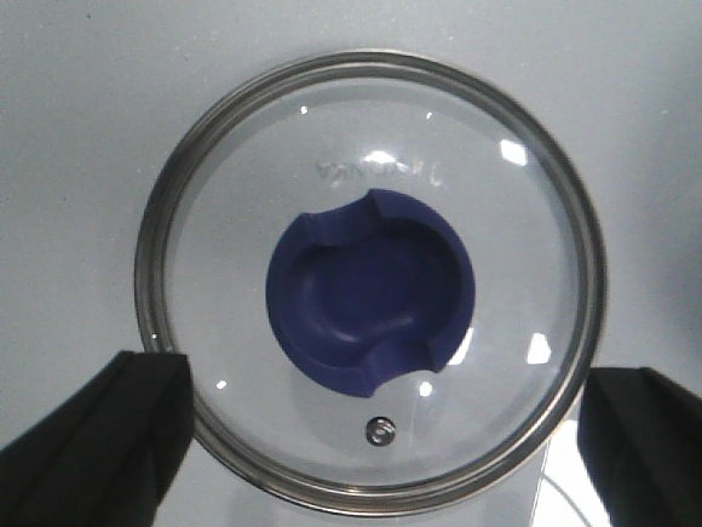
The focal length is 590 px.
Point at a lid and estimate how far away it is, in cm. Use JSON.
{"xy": [369, 248], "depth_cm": 18.2}
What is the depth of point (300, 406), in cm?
22.9
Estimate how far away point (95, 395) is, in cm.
8.9
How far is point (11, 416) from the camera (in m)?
0.229
